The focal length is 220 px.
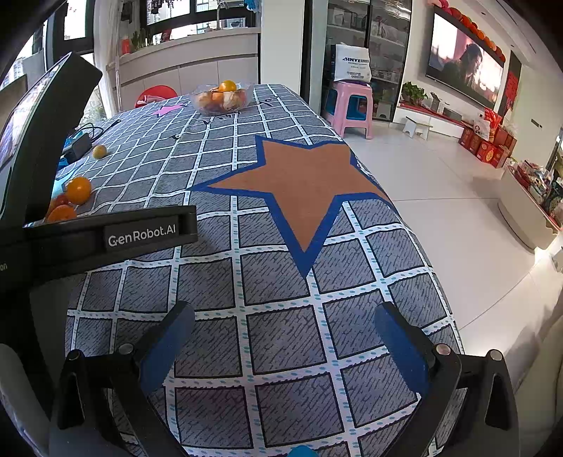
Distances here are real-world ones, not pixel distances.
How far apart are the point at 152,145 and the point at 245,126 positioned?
0.14m

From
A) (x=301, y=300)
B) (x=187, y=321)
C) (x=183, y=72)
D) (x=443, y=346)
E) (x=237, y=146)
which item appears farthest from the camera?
(x=183, y=72)

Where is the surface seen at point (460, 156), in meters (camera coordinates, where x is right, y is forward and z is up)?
(1.893, 1.634, 0.890)

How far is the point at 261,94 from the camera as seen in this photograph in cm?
41.8

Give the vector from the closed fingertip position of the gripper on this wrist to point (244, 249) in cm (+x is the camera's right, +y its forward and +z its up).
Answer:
(-2.7, 1.1, 3.0)

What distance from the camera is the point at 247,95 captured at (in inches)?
12.88

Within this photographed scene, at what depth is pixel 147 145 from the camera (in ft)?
0.86

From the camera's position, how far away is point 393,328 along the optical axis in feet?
0.27

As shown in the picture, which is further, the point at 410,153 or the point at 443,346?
the point at 410,153

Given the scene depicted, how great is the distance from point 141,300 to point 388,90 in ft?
7.81

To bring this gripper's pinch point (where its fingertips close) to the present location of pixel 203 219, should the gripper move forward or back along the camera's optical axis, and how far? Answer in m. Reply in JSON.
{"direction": "forward", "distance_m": 0.029}

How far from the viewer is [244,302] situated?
11.7 centimetres

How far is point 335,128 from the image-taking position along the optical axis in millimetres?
1499

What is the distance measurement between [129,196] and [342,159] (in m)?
0.22

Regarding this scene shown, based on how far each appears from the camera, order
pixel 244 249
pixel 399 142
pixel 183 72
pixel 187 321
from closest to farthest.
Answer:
1. pixel 187 321
2. pixel 244 249
3. pixel 183 72
4. pixel 399 142

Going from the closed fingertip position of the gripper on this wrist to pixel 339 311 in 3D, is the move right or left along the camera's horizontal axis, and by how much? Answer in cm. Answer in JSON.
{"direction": "right", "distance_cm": 2.9}

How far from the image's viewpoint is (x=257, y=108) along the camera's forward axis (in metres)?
0.35

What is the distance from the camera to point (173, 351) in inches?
2.94

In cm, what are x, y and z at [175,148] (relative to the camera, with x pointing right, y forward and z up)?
(-14.3, 24.4, 12.1)

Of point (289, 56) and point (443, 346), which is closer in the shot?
point (443, 346)

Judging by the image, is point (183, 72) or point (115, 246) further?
point (183, 72)

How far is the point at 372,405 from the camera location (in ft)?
0.25

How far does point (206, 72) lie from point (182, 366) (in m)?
1.68

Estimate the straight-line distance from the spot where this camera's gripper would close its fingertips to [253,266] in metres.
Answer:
0.03

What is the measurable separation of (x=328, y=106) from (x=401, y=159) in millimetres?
694

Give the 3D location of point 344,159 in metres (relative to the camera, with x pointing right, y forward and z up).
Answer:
(0.063, 0.207, 0.083)

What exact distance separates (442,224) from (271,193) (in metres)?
1.15
